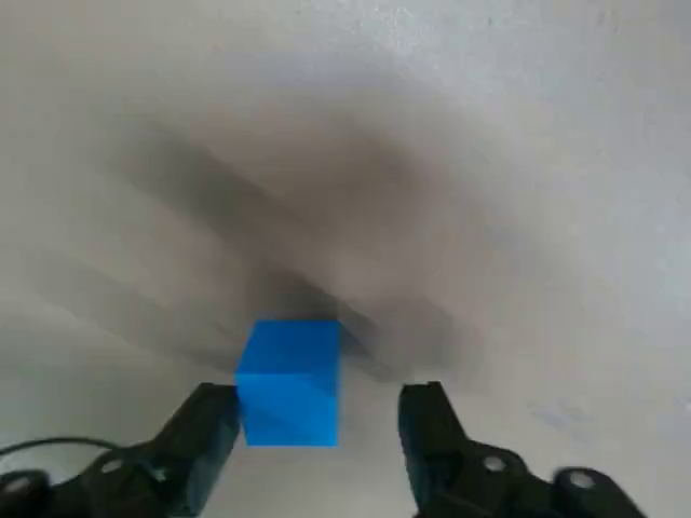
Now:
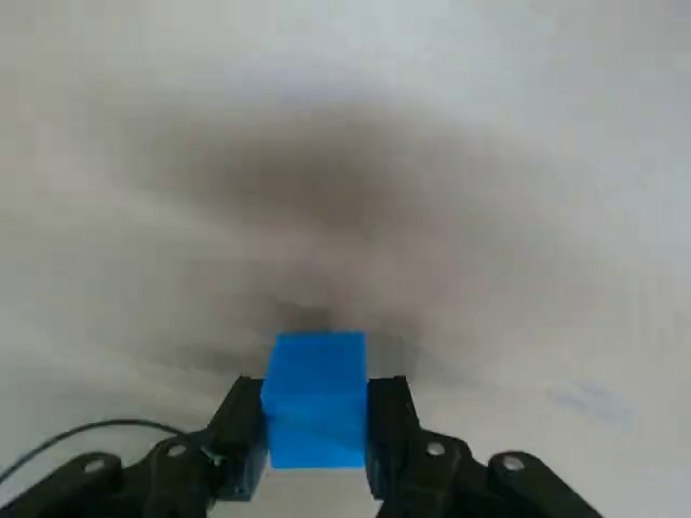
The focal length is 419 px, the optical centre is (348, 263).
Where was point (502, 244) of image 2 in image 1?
[527, 245]
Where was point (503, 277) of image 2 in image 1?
[519, 279]
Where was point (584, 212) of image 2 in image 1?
[615, 230]
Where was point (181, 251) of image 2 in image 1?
[193, 176]
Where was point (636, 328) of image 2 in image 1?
[630, 359]
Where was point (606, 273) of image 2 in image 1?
[617, 297]
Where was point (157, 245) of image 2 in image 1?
[167, 163]
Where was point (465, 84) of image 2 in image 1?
[538, 68]
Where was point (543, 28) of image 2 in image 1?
[632, 28]
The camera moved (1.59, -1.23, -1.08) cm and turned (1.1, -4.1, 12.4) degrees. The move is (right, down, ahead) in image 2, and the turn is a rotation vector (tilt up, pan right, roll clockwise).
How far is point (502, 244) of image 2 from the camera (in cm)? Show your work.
Match in image 1: (527, 245)
Lens distortion: small
Corrected for the turn = (527, 245) rotated by (-1.1, 4.1, -12.4) degrees = (556, 210)
Shift in x = 556 - 502 = 54 px
Pixels from centre = 556 - 348 = 208 px
Depth = (focal length × move right - pixels from centre × move ahead) / shift = (419 × 1.59 - 208 × (-1.08)) / 54 = (666.21 - (-224.64)) / 54 = 890.85 / 54 = 16.5 cm
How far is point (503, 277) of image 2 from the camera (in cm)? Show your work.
Match in image 1: (519, 279)
Lens distortion: small
Corrected for the turn = (519, 279) rotated by (-1.1, 4.1, -12.4) degrees = (555, 246)
Shift in x = 555 - 503 = 52 px
Pixels from centre = 555 - 348 = 207 px
Depth = (focal length × move right - pixels from centre × move ahead) / shift = (419 × 1.59 - 207 × (-1.08)) / 52 = (666.21 - (-223.56)) / 52 = 889.77 / 52 = 17.1 cm
